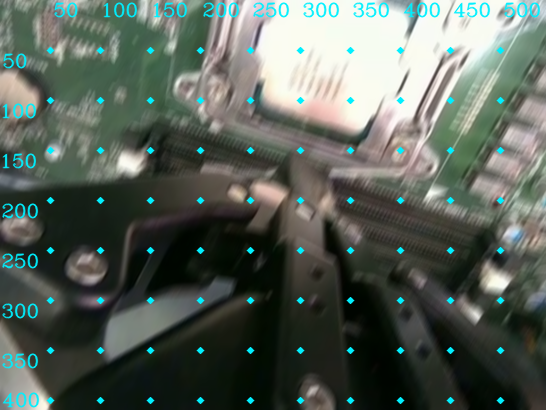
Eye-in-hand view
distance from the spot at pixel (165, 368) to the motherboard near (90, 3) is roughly 14 cm
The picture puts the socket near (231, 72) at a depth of 16 cm.
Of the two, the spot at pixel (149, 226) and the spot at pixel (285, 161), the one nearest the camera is the spot at pixel (149, 226).
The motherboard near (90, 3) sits 16 cm from the camera.
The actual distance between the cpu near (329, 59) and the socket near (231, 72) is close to 3 cm.
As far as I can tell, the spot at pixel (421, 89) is 15 cm from the camera.
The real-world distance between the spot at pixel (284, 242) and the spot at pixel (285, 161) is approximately 6 cm.
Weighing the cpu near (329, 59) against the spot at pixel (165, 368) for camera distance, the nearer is the spot at pixel (165, 368).
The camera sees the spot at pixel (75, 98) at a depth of 18 cm.
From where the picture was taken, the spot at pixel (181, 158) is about 18 cm away.
